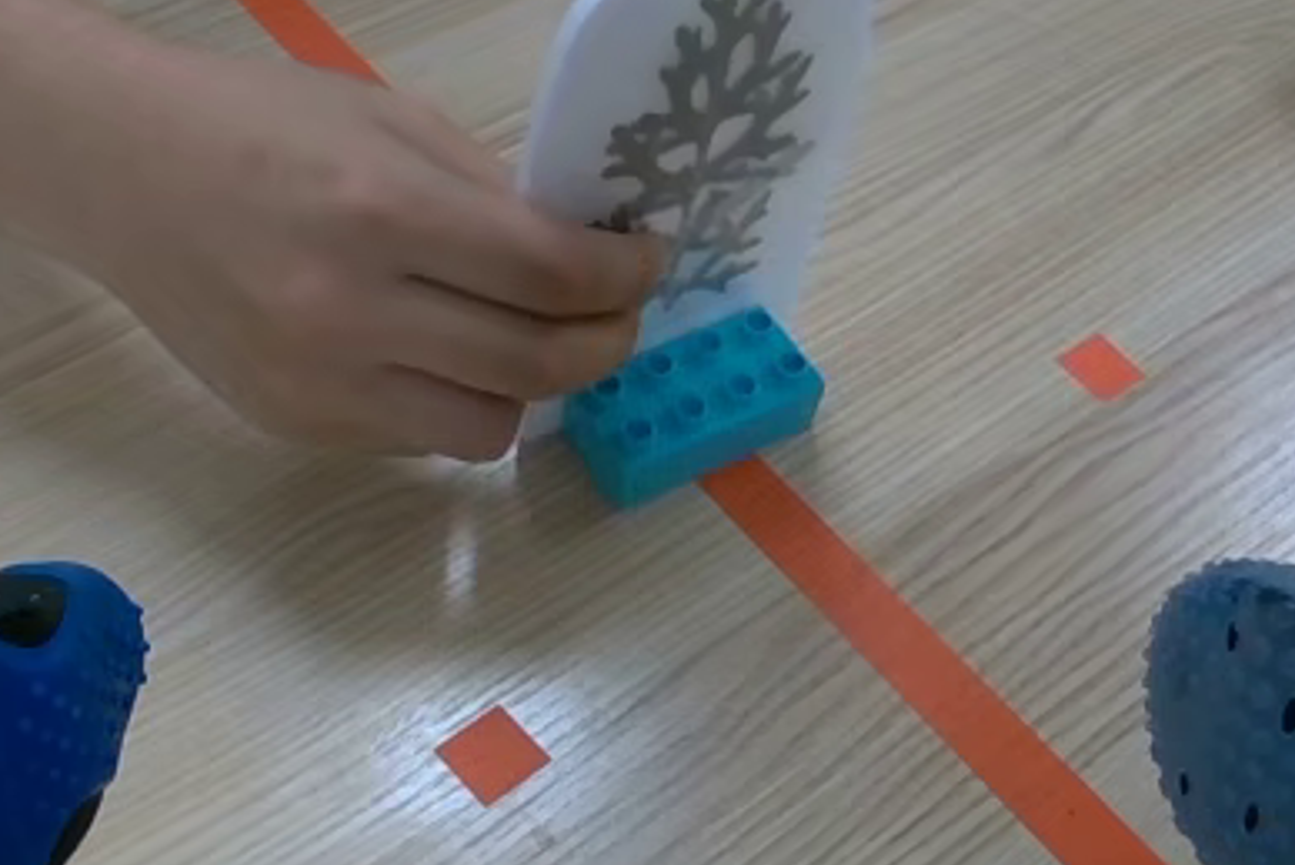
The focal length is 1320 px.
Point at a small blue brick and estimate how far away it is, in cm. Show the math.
Location: (719, 392)
Opposite edges: (583, 454), (802, 355)
Span in pixels = sqrt((802 - 583)^2 + (454 - 355)^2) = 240 px
True span: about 6.5 cm
Depth = focal length * true span / span in pixels = 1320 * 6.5 / 240 = 35.8 cm
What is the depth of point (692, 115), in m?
0.28
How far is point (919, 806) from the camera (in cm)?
31.0
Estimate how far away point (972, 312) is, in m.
0.40
